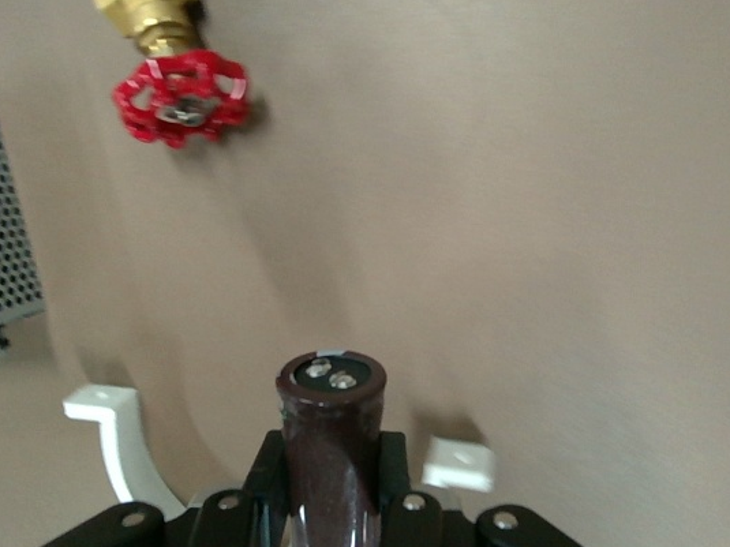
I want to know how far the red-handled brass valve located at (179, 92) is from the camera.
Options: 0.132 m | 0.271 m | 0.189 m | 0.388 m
0.189 m
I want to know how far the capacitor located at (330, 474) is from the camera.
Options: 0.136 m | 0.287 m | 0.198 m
0.136 m
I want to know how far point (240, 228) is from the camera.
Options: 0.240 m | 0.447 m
0.240 m
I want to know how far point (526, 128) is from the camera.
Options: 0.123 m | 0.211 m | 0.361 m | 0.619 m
0.211 m
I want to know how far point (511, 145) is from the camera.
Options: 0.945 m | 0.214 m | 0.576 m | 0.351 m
0.214 m
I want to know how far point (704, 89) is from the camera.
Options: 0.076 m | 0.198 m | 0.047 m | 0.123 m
0.198 m
